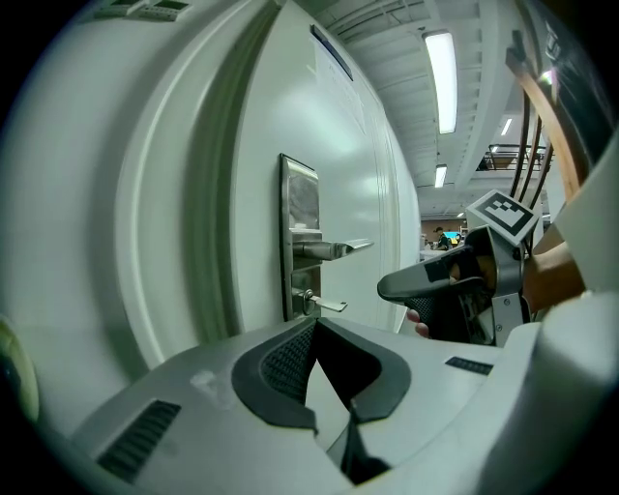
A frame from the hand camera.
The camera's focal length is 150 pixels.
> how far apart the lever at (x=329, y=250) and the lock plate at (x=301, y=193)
8.8 centimetres
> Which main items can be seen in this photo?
The photo shows a pale door with a metal handle and lock, gripper jaws, a second gripper device held by a hand, a square marker tag, and ceiling lights.
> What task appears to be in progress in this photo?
Unlocking or opening a door
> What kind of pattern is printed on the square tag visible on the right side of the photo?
The tag bears a black-and-white pattern of blocky squares, resembling a fiducial marker.
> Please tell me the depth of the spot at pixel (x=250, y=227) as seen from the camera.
14.6 centimetres
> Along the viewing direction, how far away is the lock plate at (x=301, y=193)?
19.0 centimetres
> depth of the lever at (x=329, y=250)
16.3 centimetres
